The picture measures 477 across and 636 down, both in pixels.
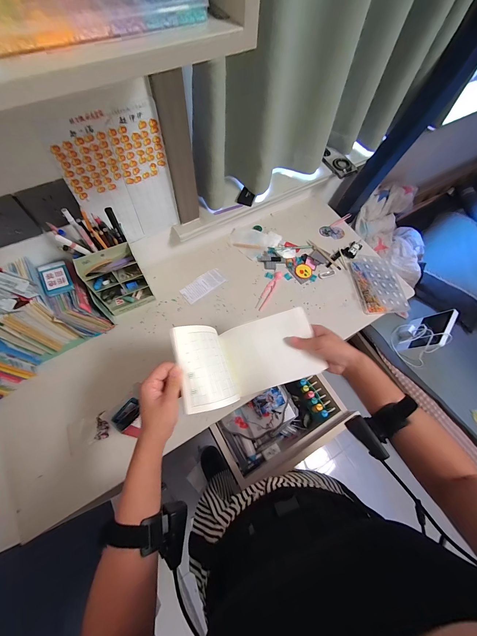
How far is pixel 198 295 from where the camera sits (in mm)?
752

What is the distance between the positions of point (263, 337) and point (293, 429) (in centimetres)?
35.6

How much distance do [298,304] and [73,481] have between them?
0.695 m

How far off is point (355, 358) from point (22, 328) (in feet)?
2.183

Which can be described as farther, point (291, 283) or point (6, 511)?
point (291, 283)

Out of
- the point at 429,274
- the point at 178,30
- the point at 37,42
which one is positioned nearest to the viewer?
the point at 37,42

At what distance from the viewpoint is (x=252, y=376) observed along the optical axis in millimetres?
496

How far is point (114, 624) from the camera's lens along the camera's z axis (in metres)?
0.248

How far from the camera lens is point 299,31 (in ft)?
1.718

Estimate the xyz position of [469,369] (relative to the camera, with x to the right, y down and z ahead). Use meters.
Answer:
(1.071, 0.238, 1.196)

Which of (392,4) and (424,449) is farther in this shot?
(392,4)

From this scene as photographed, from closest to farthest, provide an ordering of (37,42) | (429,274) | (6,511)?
(37,42)
(6,511)
(429,274)

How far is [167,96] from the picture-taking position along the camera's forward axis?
457 millimetres

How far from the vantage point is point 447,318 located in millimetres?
1068

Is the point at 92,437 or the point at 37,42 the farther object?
the point at 92,437

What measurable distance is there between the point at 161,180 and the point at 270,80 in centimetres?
30.4

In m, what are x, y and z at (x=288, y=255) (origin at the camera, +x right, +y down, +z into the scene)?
(0.157, -0.198, 0.812)

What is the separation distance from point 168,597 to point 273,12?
149.7cm

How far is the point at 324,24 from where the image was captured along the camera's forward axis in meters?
0.523

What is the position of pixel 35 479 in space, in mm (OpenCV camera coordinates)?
(-424, 337, 538)

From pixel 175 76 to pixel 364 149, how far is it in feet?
2.238

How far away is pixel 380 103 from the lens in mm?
756

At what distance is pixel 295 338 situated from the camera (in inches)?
18.56
